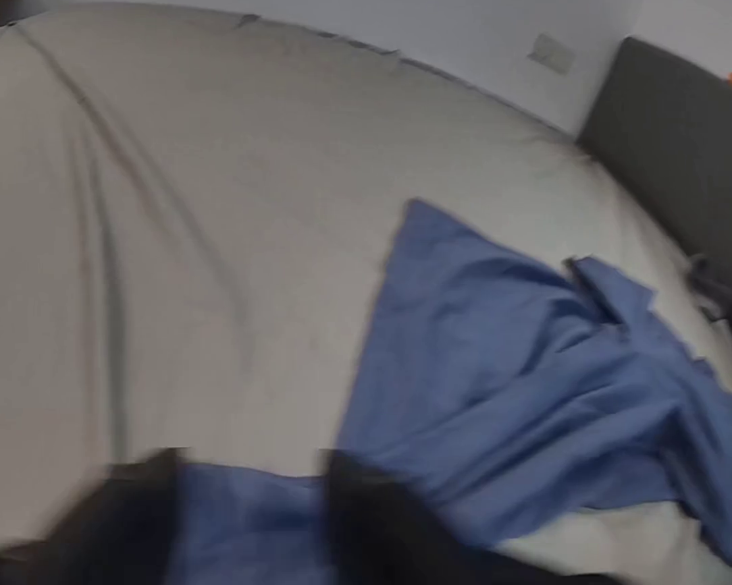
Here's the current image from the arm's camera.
In terms of distance to the camera, between point <493, 499> and point <117, 218> the larger belongs to point <117, 218>.
The range from the camera to point <395, 42> is 1.15 m.
Of point <95, 300> and point <256, 175>, the camera is farther from point <256, 175>.
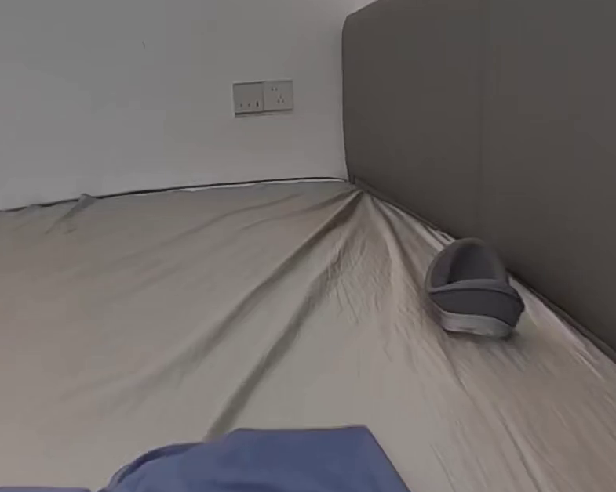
In terms of distance to the camera, between point <47, 53> and point <485, 14> the larger belongs to point <47, 53>.
The range from the camera to point <204, 177> is 1.34 m.
Of point <507, 40> and point <140, 12>, the camera is farther from point <140, 12>.
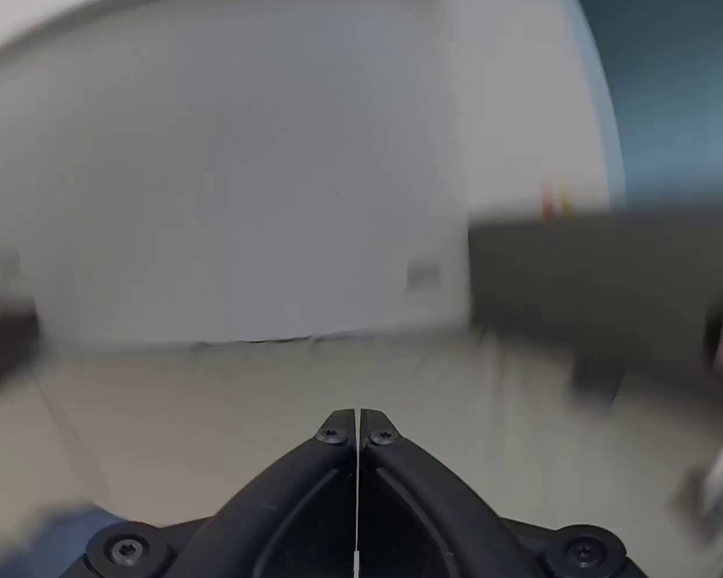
In terms of distance to the camera, between point <546, 436> and point <383, 448> the larger belongs to point <546, 436>.
The range from the camera to point <200, 477> is 0.52 m.
Of point <624, 411> and point <436, 106>, the camera is farther from point <436, 106>.
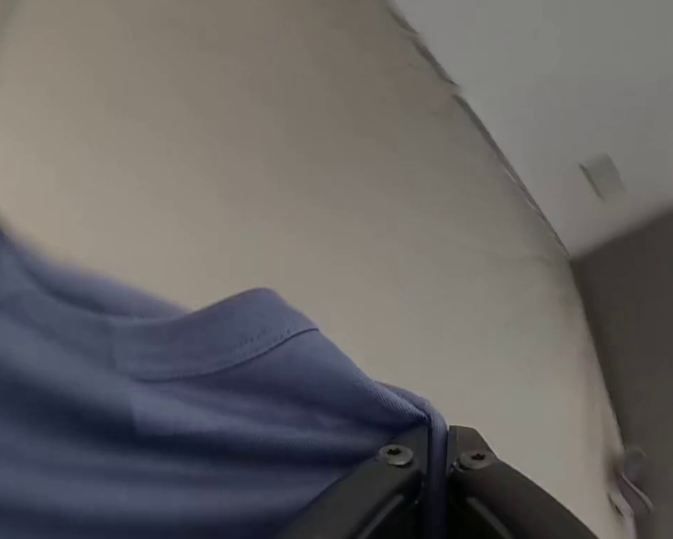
In terms of distance to the camera, between point <520, 41> and point <509, 165> the larger belongs to point <509, 165>.
The range from the camera to point <186, 45> is 0.35 m.
Of point <413, 195> and point <446, 91>, the camera is farther from point <446, 91>.
